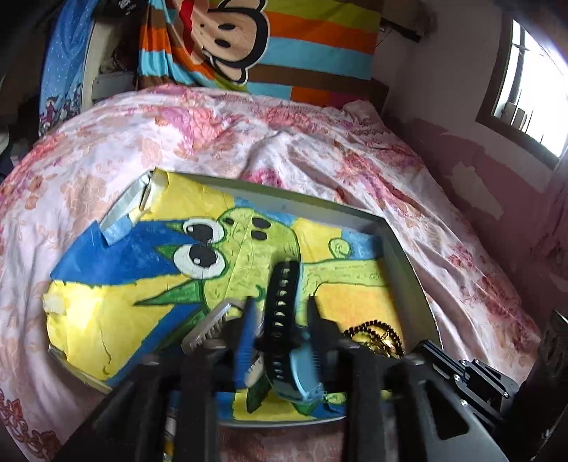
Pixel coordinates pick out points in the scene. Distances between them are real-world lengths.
The spot at pixel (387, 351) and the spot at pixel (344, 315) are 2.4 inches apart.
The spot at pixel (204, 226) and the spot at pixel (329, 407) are 8.7 inches apart.
The spot at pixel (331, 379) and the spot at pixel (290, 179) are 15.6 inches apart.
Checking the spot at pixel (329, 407) against the spot at pixel (331, 379), the one with less depth is the spot at pixel (331, 379).
